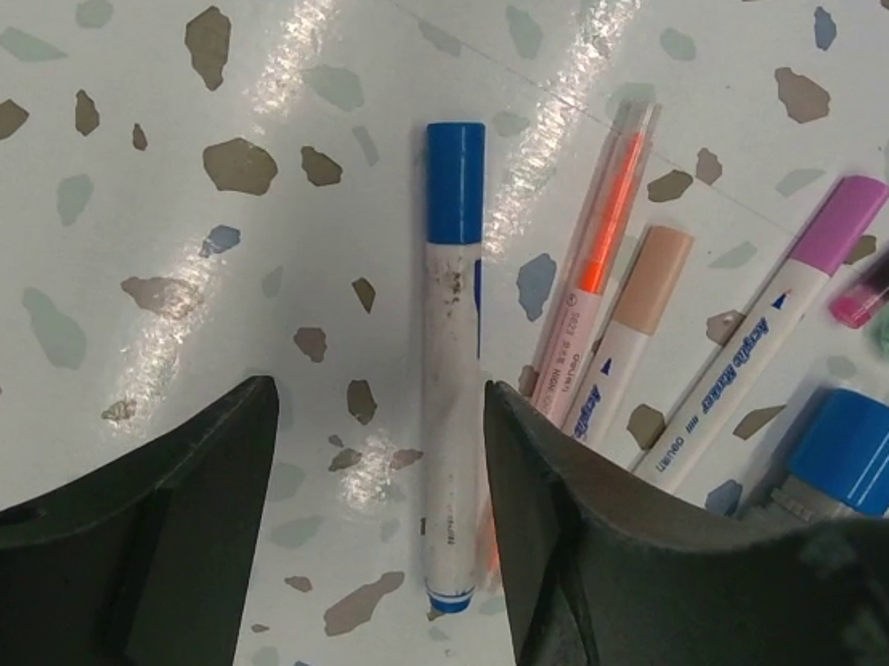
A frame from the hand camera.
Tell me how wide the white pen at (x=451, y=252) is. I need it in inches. 0.6 inches
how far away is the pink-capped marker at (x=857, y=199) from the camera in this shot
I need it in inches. 7.1 inches
